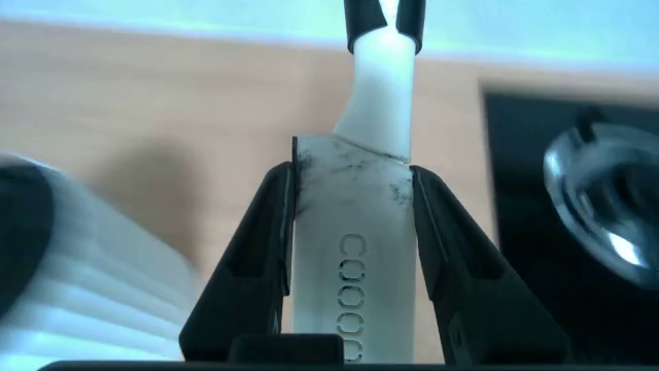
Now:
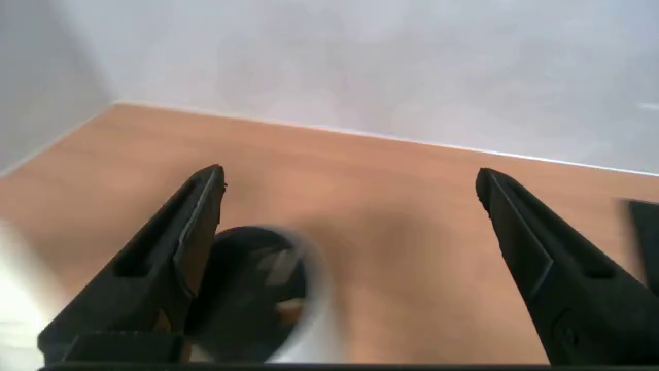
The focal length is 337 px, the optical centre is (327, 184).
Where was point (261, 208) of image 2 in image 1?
[107, 142]
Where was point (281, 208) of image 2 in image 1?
[133, 139]
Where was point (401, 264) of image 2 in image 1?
hidden
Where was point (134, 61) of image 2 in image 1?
out of view
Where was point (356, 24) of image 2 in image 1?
out of view
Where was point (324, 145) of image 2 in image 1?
[186, 59]
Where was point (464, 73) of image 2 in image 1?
out of view
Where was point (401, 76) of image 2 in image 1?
out of view
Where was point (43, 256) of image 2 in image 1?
out of view
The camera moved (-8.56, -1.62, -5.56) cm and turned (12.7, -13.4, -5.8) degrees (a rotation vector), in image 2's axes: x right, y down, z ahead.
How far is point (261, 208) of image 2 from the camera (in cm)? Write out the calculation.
Match in image 1: (107, 142)
Lens distortion: small
Corrected for the turn = (107, 142) rotated by (-12.7, 13.4, 5.8) degrees = (208, 202)
Shift in x = 208 - 261 = -53 px
Pixels from centre = 208 - 327 = -119 px
Depth = (focal length * move right - pixels from centre * move ahead) / shift = (337 * (-8.56) - (-119) * (-5.56)) / (-53) = (-2884.72 - 661.64) / (-53) = -3546.36 / (-53) = 66.9 cm
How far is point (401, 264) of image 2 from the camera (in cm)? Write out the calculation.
Match in image 1: hidden, so can't triangulate
Depth: about 52.5 cm
